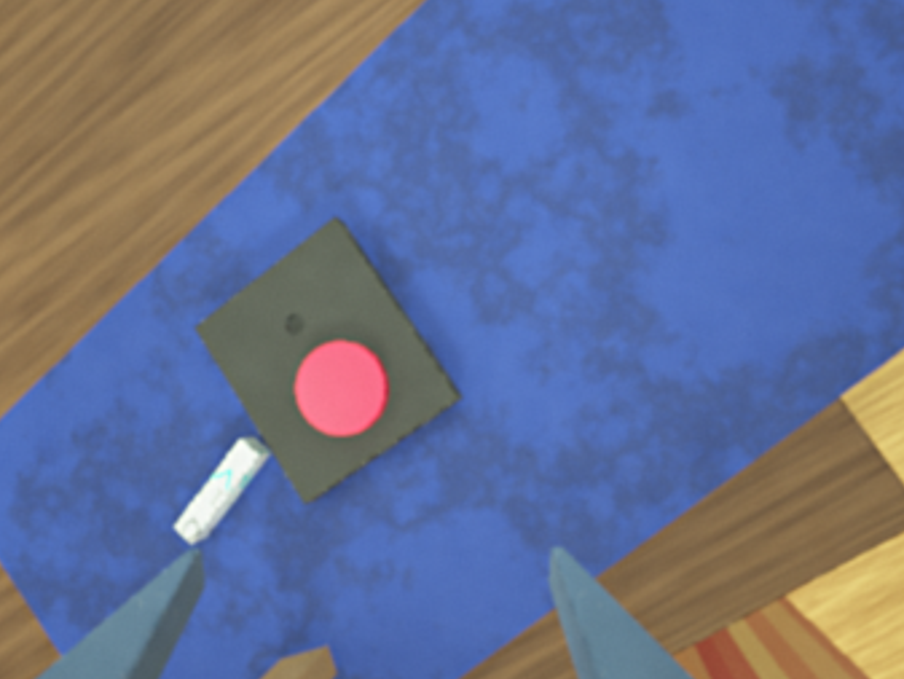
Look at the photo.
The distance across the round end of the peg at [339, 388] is 39 mm.
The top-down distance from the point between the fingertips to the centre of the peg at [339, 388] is 65 mm.
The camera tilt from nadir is 10°.
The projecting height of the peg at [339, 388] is 7 mm.
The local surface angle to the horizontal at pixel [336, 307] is 0°.
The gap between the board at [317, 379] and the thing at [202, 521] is 6 mm.
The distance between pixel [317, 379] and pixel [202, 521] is 87 mm.
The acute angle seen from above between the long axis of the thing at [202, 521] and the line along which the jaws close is 50°.
